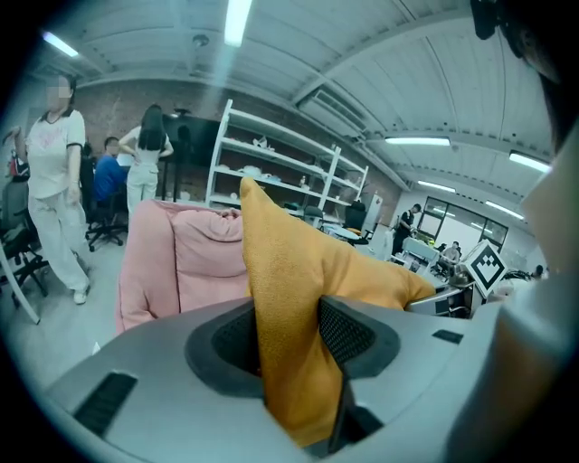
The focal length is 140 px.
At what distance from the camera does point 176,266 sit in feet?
1.160

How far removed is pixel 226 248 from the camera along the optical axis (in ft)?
1.439

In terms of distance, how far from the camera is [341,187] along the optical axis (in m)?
3.466

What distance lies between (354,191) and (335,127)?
6.154 ft

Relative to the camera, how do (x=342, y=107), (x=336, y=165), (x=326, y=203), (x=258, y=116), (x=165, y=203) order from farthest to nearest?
(x=326, y=203) → (x=336, y=165) → (x=258, y=116) → (x=342, y=107) → (x=165, y=203)

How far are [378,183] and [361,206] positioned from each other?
7.598 ft

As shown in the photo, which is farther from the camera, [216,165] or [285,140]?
[285,140]

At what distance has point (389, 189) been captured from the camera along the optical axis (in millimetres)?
4588

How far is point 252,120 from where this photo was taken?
1.632 meters

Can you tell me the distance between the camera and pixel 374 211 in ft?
11.741

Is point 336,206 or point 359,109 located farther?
point 336,206

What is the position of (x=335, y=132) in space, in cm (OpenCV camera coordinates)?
(100.7, -222.4, 267.7)

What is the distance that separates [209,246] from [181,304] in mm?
215

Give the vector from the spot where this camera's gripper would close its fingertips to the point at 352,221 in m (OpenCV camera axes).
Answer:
(1.310, -0.220, 2.689)

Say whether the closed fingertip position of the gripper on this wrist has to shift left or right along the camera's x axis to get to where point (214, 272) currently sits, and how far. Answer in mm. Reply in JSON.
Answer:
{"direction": "left", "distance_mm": 269}

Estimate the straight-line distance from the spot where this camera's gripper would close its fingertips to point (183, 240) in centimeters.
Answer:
43.5

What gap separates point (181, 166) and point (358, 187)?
3611 millimetres

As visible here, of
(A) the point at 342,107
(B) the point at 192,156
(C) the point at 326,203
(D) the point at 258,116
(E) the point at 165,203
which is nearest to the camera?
(E) the point at 165,203

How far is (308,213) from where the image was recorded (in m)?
2.397

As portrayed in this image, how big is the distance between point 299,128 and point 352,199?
2.414 metres

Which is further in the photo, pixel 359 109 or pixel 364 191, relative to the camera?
pixel 364 191

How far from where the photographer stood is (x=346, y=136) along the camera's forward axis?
2.791 metres

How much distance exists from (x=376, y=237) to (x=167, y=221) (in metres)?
5.806

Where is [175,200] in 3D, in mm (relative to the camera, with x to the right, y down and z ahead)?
(-1893, -464, 1798)

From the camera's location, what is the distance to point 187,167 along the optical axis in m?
1.902

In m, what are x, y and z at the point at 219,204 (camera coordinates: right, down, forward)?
(-1.193, -0.398, 2.087)

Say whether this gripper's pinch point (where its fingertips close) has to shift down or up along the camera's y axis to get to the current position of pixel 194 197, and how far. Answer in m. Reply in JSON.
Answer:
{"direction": "up", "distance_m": 0.620}
